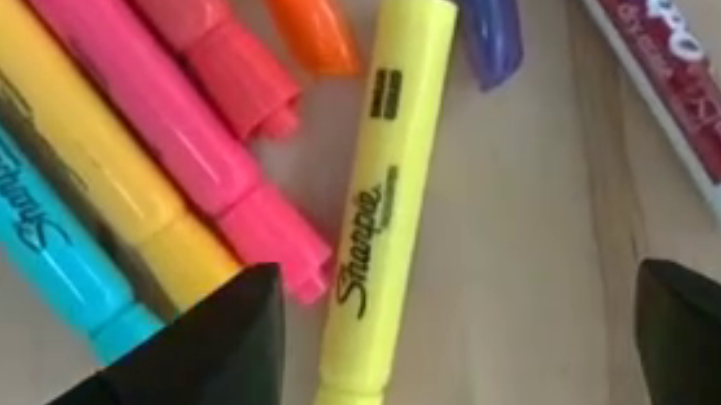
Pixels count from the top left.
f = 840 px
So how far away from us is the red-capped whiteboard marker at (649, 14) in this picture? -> 194 mm
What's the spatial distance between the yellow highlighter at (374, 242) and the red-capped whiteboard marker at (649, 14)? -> 84 mm
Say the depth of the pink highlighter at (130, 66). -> 190 mm
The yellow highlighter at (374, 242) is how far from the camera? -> 192 mm
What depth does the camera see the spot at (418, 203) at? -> 194 mm
